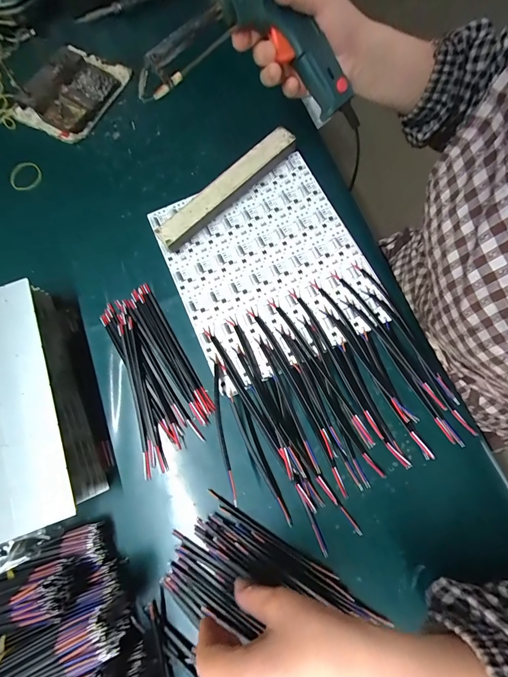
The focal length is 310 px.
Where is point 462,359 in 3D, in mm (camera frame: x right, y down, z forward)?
(185, 19, 274)

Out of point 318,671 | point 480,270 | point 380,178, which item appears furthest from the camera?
point 380,178

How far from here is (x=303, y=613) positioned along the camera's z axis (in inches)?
7.87

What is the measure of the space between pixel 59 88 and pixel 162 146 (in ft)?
0.586

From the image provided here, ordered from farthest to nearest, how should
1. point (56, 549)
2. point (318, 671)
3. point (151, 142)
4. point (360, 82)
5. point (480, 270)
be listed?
point (151, 142)
point (360, 82)
point (56, 549)
point (480, 270)
point (318, 671)

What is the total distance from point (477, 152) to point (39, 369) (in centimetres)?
41.6

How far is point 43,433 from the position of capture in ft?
0.931

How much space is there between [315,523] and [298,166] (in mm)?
401

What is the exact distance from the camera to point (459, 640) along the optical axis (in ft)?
0.622

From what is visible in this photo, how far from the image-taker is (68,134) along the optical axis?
0.428 m

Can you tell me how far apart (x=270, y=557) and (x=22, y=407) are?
27.6 centimetres

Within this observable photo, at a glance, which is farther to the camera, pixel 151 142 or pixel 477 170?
pixel 151 142

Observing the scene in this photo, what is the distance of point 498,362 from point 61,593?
39.4 cm

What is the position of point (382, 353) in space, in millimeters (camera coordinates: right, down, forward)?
(144, 17, 343)

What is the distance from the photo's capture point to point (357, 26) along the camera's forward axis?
297 mm

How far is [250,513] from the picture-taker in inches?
12.12

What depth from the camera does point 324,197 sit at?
1.193 feet

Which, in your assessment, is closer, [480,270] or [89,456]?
[480,270]

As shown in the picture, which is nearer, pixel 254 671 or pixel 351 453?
pixel 254 671

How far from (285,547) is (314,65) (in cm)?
46.7

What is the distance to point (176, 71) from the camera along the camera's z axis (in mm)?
267

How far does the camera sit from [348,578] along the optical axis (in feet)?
0.944

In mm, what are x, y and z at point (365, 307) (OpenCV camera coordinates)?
(119, -33, 329)
